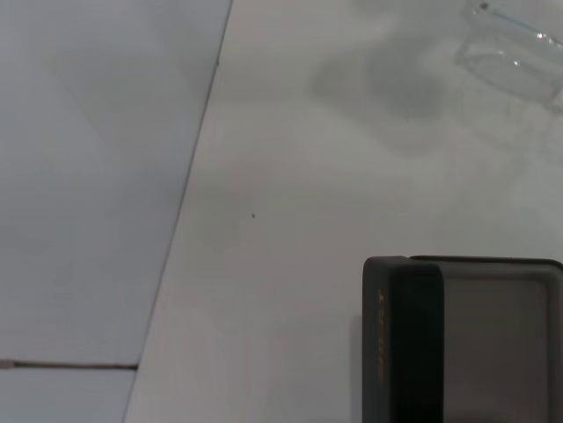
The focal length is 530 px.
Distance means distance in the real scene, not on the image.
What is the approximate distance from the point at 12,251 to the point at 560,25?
366 mm

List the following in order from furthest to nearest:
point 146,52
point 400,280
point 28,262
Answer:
point 146,52 → point 28,262 → point 400,280

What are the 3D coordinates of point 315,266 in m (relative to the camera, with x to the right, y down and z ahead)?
(0.027, 0.036, 0.364)

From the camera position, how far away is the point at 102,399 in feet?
1.27

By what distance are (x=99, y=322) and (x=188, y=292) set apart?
6.6cm

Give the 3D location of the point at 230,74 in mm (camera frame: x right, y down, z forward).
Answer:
(-37, -116, 447)

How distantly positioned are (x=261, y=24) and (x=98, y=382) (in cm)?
30.6

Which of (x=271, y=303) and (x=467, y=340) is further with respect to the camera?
(x=271, y=303)

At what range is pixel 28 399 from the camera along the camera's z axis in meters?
0.35

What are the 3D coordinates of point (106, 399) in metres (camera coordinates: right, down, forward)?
(-0.122, 0.133, 0.389)

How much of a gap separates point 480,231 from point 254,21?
0.26 metres

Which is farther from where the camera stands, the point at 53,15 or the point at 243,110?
the point at 243,110

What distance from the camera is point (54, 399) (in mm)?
360

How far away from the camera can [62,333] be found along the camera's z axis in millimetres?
364

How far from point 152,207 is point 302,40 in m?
0.18

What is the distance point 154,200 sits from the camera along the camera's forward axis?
1.363ft

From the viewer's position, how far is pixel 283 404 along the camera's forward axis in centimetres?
34.7

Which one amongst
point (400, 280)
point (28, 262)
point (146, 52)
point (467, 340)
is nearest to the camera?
point (400, 280)

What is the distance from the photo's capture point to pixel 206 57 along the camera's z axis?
45.0cm

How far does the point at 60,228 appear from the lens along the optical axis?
361mm

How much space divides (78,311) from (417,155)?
9.94 inches

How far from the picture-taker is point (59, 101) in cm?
35.7

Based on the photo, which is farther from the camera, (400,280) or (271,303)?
(271,303)
